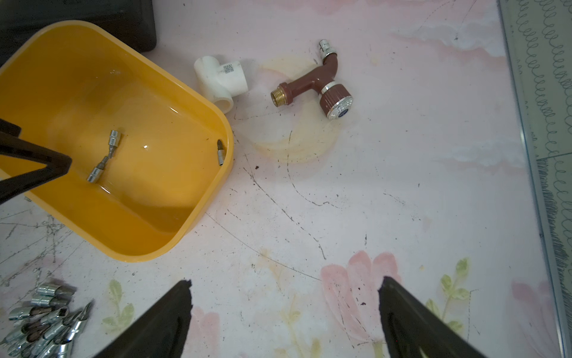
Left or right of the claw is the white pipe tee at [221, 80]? Left
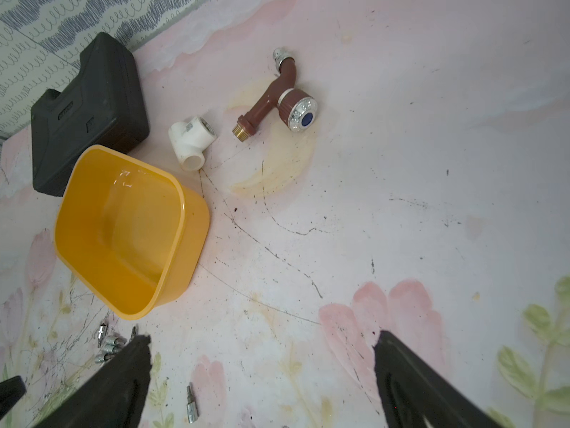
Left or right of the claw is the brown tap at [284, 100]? Right
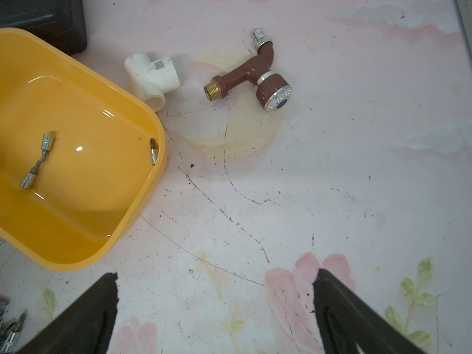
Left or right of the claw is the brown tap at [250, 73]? Right
